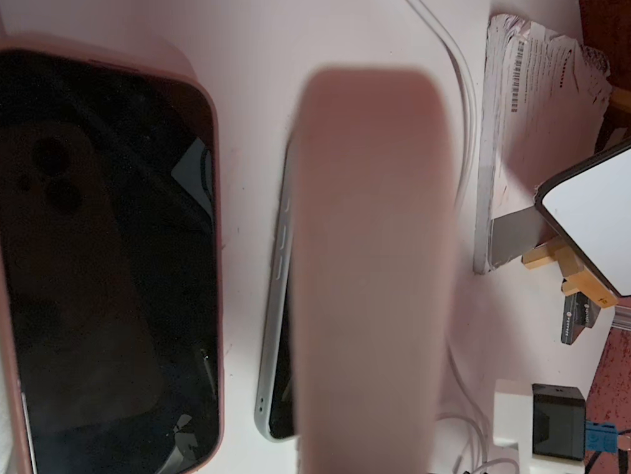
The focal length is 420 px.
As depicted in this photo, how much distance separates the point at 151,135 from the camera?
0.154 metres

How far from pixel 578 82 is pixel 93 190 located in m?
0.444

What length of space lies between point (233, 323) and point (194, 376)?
31 millimetres

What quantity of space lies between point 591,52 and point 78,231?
19.41 inches

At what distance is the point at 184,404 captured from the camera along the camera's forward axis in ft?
0.561

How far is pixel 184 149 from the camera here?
16.2 centimetres

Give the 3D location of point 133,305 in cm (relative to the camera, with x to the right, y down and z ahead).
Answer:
(-6.4, 2.3, 15.3)

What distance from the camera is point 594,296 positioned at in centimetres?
44.7

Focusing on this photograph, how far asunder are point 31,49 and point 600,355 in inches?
36.25

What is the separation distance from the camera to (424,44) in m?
0.269

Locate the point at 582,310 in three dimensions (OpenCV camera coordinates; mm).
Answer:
(373, 96, 551)

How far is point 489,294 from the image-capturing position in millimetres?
379

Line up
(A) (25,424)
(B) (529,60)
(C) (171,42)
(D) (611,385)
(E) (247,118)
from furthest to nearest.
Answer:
(D) (611,385) → (B) (529,60) → (E) (247,118) → (C) (171,42) → (A) (25,424)

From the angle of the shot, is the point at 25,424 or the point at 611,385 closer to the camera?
the point at 25,424

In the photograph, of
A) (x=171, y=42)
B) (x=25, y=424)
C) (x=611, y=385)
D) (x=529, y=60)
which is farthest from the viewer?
(x=611, y=385)

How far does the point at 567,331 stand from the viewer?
0.551 meters

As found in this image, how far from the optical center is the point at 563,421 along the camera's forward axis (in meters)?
0.203

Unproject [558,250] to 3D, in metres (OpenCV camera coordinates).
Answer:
(0.235, 0.012, 0.389)

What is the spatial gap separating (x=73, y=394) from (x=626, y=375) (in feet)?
3.177

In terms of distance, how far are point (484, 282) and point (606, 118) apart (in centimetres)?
27.9

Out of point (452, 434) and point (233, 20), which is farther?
point (452, 434)

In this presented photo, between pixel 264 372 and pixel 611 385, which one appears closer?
pixel 264 372

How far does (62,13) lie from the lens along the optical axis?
0.145m
